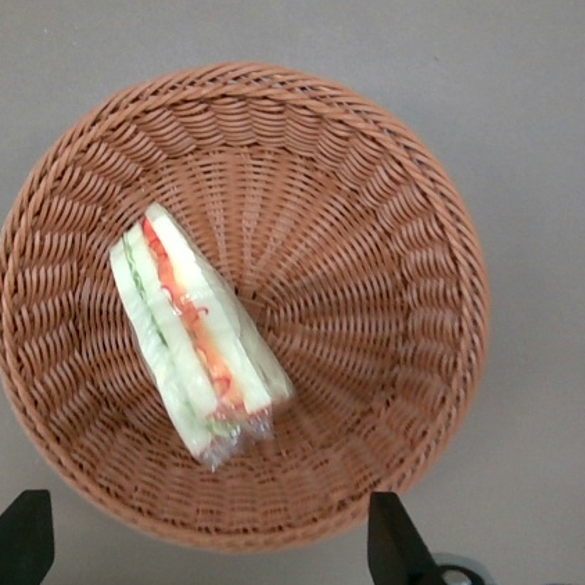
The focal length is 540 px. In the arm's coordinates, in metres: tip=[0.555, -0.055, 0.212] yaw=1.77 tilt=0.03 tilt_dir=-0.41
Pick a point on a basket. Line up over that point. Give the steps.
Basket: pixel (308, 194)
Where the gripper would land: (230, 406)
Error right in the picture ≈ 0.045 m
Error up in the picture ≈ 0.100 m
Picture right, in the arm's axes = (cos(yaw), sin(yaw)) = (cos(1.77), sin(1.77)) = (-0.198, 0.980)
Picture up, in the arm's axes = (-sin(yaw), cos(yaw)) = (-0.980, -0.198)
Move = error right × picture right + error up × picture up = 0.045 × (-0.198, 0.980) + 0.100 × (-0.980, -0.198) = (-0.107, 0.024) m
Goal = tip + move = (0.555, -0.055) + (-0.107, 0.024) = (0.448, -0.031) m
Length of the move = √((-0.107)² + 0.024²) = 0.110 m
Already lined up (within 0.02 m)? 0.110 ≥ 0.02, so no
